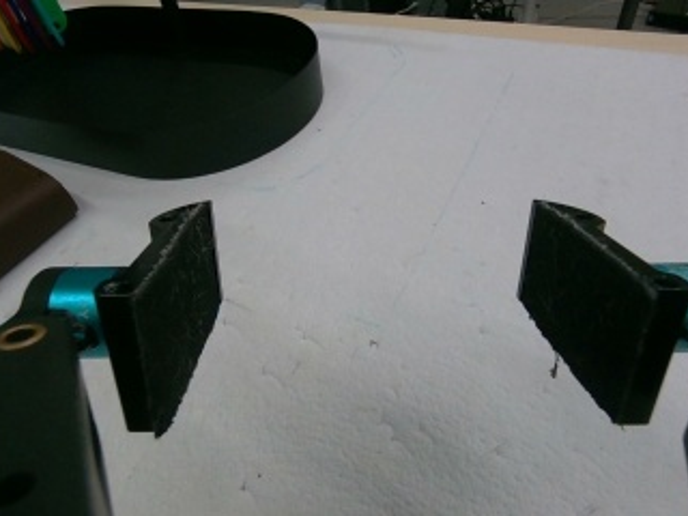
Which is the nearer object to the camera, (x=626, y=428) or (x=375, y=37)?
(x=626, y=428)

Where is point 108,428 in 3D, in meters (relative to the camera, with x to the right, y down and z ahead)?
(-0.081, 0.058, 0.157)

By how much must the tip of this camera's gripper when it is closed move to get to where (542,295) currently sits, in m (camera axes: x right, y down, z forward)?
(0.037, 0.002, -0.010)

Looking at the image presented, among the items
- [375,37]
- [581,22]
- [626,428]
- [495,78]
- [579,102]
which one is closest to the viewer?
[626,428]

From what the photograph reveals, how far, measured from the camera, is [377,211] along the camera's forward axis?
0.709 ft

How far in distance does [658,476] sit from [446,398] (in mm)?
59

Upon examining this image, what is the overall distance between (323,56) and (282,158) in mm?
123

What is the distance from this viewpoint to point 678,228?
0.188m

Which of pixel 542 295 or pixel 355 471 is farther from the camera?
pixel 355 471

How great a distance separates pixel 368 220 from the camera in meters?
0.213

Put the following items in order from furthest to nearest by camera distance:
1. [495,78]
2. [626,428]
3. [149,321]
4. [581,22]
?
[581,22] > [495,78] > [626,428] > [149,321]

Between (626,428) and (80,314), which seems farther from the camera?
(626,428)

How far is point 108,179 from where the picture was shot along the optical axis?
0.262 metres

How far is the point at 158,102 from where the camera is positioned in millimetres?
319

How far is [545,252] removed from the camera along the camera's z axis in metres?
0.101

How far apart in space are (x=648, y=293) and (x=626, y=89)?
0.242m

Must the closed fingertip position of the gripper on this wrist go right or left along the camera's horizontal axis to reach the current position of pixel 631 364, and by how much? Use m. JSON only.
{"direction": "right", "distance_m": 0.040}

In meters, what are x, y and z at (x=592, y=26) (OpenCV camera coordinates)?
(0.889, -0.829, 1.683)

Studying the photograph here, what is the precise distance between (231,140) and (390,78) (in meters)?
0.121

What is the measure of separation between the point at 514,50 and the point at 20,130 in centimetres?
31.7

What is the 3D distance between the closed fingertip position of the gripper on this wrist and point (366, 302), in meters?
0.070

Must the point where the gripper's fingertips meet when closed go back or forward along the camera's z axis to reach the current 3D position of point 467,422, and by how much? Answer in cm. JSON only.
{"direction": "forward", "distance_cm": 3.3}

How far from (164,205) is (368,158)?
10.9cm

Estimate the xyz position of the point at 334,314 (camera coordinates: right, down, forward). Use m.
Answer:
(-0.004, 0.022, 0.179)

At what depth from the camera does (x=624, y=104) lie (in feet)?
0.828

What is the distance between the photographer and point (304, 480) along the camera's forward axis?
0.139 metres

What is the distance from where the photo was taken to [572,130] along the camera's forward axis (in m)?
0.242
